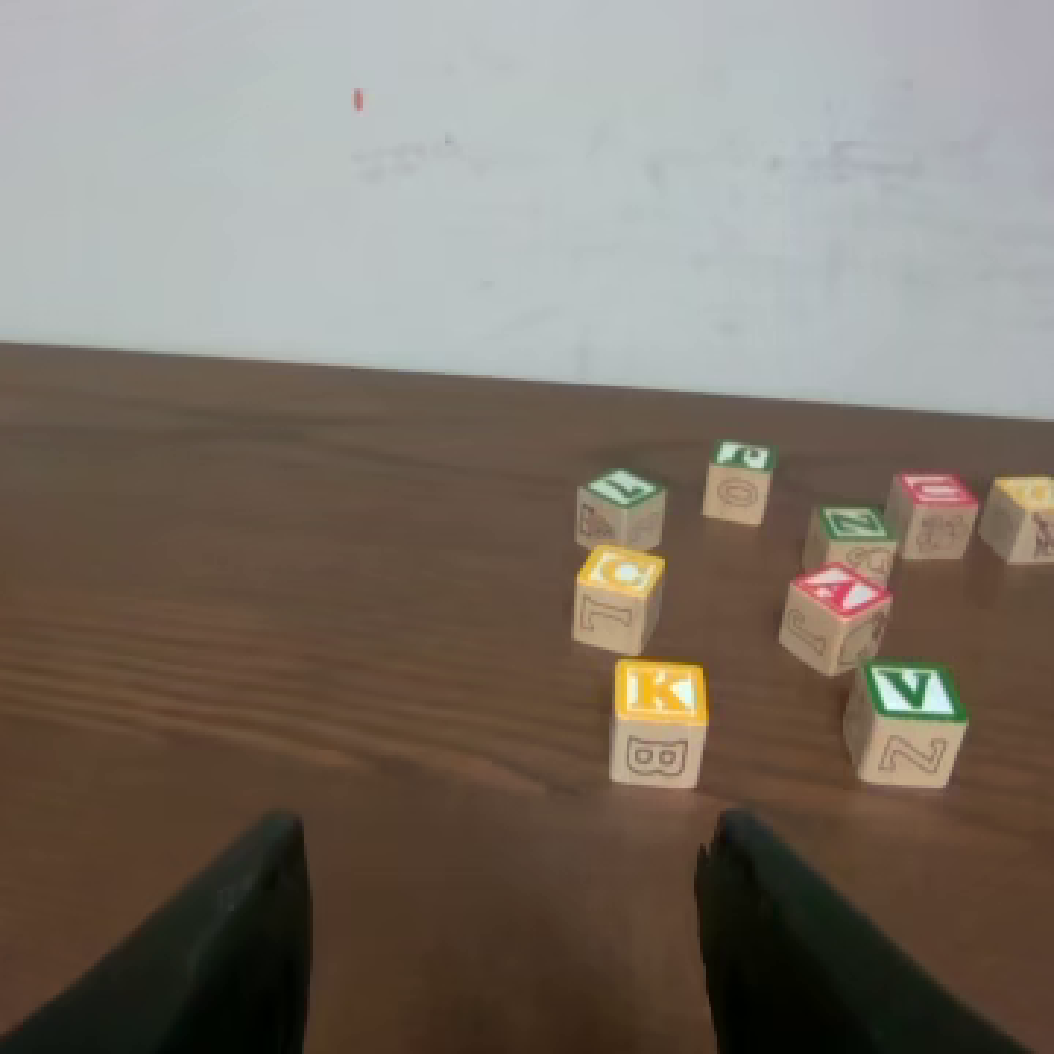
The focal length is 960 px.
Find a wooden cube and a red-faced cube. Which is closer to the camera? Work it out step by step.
Wooden cube: pixel (657, 730), depth ≈ 31.0 cm
Red-faced cube: pixel (832, 625), depth ≈ 36.1 cm
Comparison: 31.0 < 36.1
Closer: wooden cube
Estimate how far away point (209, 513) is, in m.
0.475
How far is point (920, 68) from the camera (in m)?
0.499
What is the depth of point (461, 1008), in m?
0.254
